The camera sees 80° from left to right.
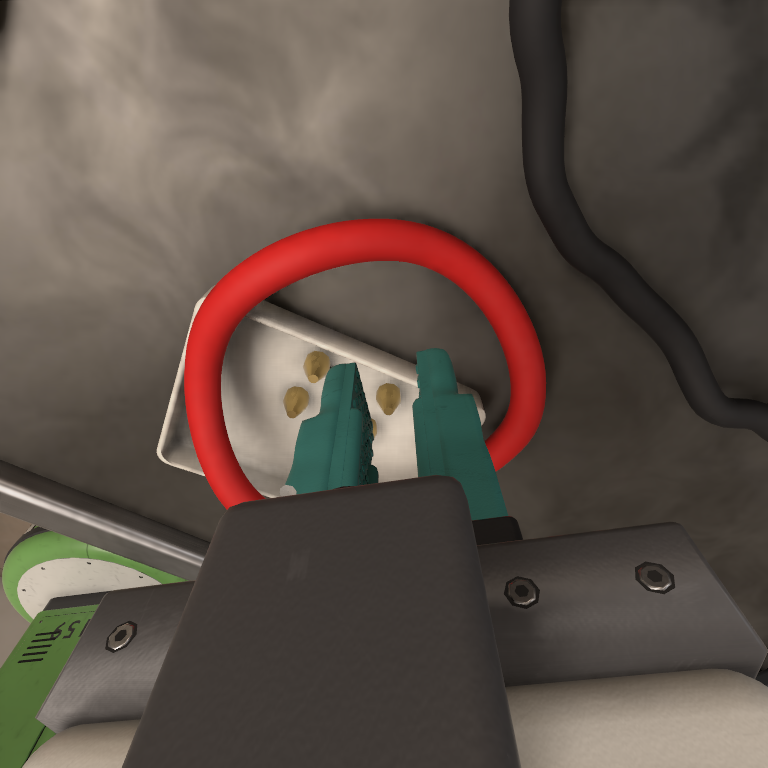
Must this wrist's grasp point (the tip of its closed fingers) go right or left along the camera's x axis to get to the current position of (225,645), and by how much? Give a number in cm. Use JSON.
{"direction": "left", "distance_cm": 1.8}

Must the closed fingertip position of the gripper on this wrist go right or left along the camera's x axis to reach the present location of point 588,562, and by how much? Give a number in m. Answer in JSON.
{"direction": "right", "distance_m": 0.026}

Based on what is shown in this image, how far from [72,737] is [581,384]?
0.293 metres

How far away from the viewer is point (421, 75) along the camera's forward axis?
0.676 feet

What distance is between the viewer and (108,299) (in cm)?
26.5

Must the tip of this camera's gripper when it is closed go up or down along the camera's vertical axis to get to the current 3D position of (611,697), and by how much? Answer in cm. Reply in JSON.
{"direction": "down", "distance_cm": 3.3}

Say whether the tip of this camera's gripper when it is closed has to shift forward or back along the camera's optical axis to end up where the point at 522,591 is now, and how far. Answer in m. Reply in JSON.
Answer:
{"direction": "back", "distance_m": 0.095}

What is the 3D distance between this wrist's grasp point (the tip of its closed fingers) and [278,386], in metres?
0.153

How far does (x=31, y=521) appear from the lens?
339 millimetres

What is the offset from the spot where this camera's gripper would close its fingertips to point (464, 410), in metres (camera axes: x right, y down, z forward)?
(0.017, 0.005, -0.042)

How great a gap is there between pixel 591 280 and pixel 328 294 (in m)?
0.150

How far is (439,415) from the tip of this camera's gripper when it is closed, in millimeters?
44

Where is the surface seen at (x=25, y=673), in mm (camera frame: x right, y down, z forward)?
(-569, 459, 719)

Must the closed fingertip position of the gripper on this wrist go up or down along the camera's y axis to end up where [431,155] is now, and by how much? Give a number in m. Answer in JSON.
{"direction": "up", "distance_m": 0.115}

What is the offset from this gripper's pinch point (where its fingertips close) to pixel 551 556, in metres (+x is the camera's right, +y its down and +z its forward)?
(0.022, 0.023, -0.091)

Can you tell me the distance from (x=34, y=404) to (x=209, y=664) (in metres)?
0.345

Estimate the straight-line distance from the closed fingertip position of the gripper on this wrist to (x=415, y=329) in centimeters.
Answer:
12.2

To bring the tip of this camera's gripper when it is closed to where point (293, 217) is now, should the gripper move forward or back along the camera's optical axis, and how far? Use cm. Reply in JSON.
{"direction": "forward", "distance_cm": 8.1}

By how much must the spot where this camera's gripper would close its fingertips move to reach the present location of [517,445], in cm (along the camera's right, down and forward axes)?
(7.7, 3.5, 11.4)

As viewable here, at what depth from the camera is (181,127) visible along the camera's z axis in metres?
0.218
